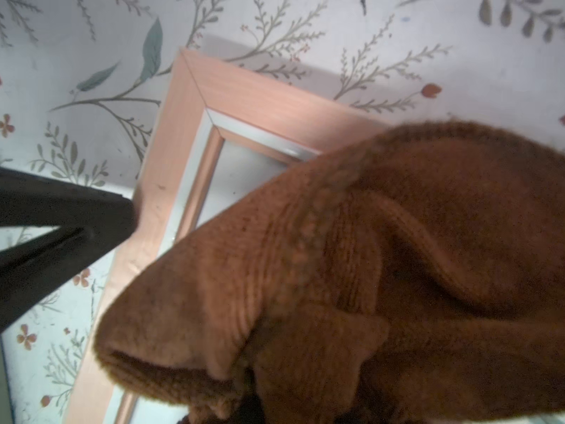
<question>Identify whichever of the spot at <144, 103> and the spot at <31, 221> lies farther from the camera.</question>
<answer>The spot at <144, 103></answer>
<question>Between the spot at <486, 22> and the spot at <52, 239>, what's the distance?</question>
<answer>17.5 cm</answer>
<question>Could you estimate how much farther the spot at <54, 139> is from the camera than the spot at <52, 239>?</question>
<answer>5.0 cm</answer>
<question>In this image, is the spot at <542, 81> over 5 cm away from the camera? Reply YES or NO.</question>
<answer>YES</answer>
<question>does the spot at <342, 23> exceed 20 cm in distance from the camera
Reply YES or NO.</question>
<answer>NO</answer>
